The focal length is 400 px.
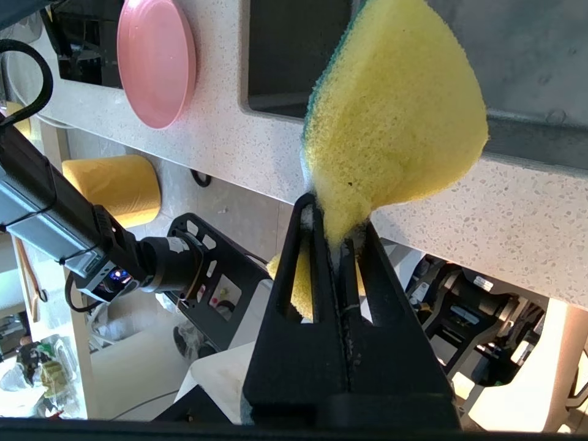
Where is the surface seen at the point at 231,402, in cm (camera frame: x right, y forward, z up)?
(-4.9, 30.5, -14.1)

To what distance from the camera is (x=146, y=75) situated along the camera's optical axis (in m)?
0.622

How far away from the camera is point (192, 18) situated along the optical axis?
527 mm

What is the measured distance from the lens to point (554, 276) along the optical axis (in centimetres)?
30.9

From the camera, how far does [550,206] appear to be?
0.299m

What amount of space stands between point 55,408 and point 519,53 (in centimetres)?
189.5

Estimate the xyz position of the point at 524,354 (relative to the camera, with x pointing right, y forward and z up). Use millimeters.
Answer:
(564, 962, -328)

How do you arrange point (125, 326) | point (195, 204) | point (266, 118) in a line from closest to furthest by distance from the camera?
point (266, 118) → point (195, 204) → point (125, 326)

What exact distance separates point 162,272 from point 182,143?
0.659 feet

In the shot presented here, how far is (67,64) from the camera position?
87.0cm

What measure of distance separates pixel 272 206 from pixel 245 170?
1.256 metres

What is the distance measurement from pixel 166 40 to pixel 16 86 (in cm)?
78.7

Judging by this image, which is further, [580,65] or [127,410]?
[127,410]

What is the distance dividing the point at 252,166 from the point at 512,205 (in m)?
0.310

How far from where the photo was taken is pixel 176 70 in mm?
576

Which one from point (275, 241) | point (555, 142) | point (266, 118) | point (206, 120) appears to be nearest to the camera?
point (555, 142)

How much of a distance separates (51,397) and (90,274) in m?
1.377

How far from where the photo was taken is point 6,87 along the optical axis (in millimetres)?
1127

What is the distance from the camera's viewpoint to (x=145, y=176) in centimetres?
236.9

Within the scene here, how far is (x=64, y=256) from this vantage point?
471 mm

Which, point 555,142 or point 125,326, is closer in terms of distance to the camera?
point 555,142

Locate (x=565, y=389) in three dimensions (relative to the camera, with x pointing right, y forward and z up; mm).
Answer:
(633, 915, -395)

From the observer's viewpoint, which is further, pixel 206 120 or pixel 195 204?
pixel 195 204
